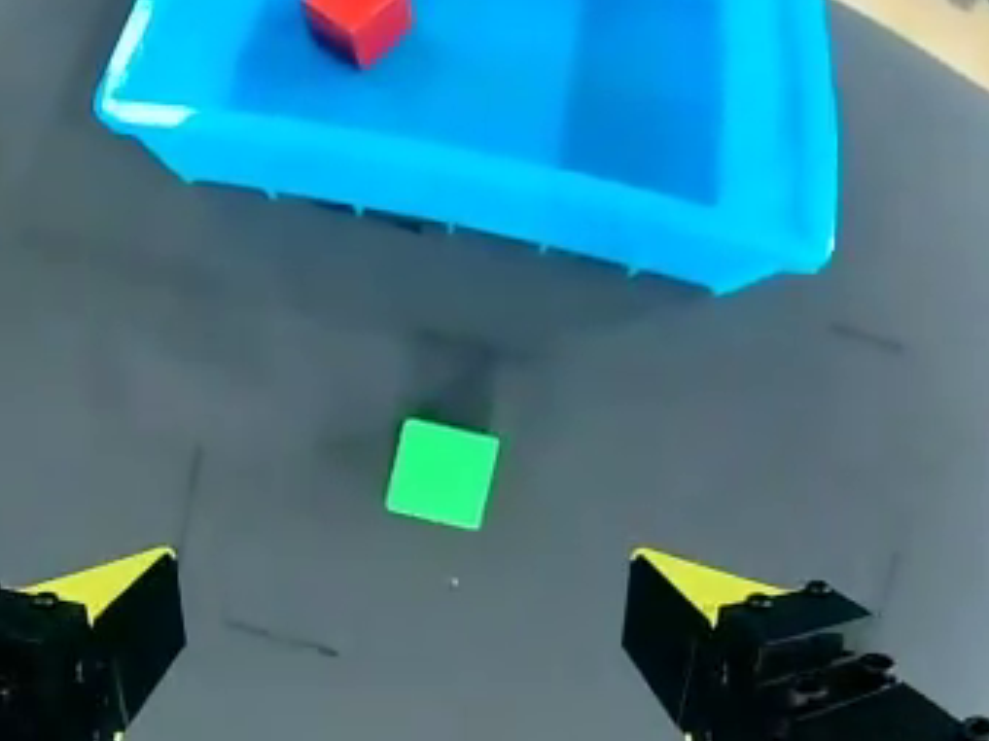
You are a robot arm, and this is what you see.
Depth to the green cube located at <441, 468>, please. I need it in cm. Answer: 18.7 centimeters
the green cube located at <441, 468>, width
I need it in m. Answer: 0.030 meters
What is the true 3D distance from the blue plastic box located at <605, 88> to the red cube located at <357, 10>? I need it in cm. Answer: 10.3 centimeters
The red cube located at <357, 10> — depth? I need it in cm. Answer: 20.2 centimeters
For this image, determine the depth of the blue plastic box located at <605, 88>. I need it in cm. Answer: 22.8 centimeters
